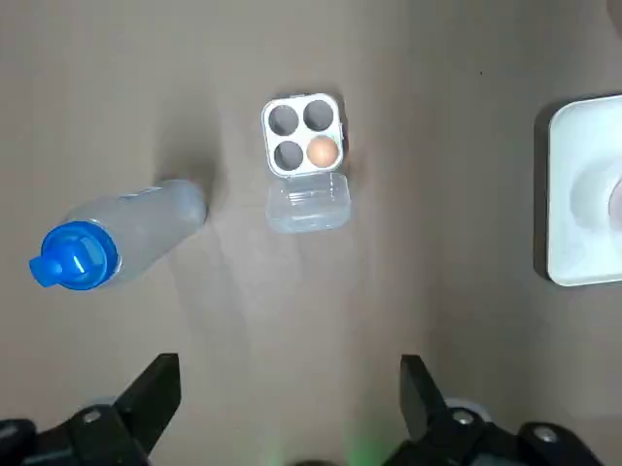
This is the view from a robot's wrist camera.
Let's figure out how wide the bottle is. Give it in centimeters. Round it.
8 cm

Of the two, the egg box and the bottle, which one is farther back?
the egg box

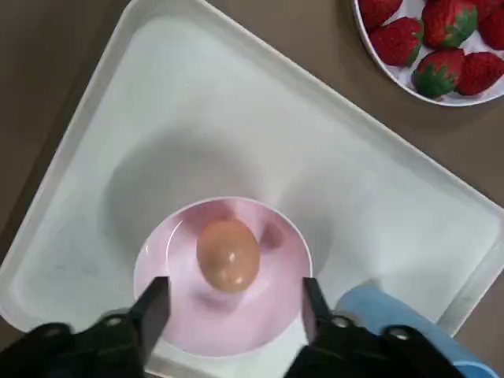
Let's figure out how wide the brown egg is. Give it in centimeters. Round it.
4 cm

